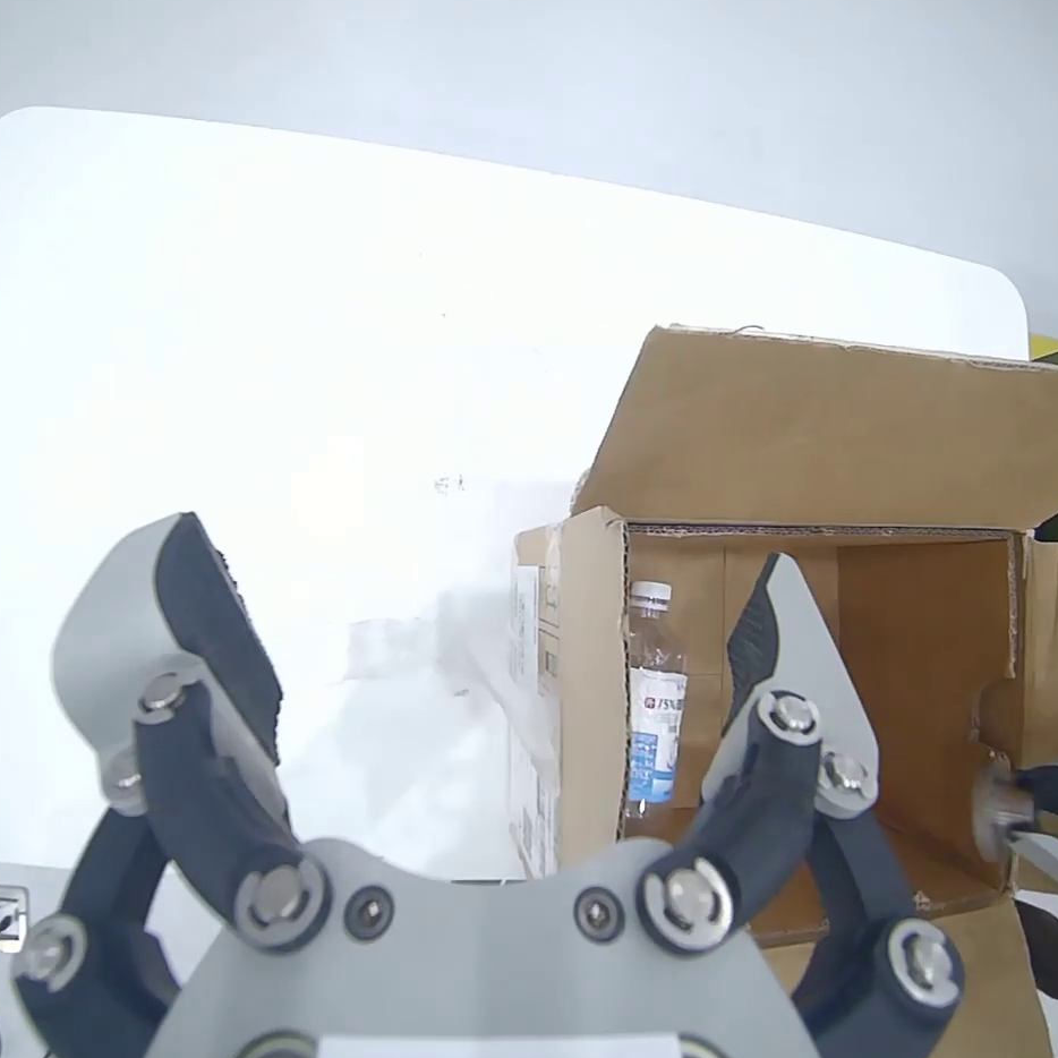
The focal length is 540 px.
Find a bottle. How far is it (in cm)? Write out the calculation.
Pixel: (657, 662)
Edges: (654, 805), (659, 582)
Size in pixels = sqrt((659 - 654)^2 + (805 - 582)^2) = 223 px
True size ≈ 16.0 cm
Depth = focal length * true size / size in pixels = 540 * 16.0 / 223 = 38.7 cm
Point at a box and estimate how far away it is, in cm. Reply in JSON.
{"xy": [903, 475], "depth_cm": 26.7}
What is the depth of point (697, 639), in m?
0.459
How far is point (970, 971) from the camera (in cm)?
28.5
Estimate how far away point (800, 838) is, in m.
0.069
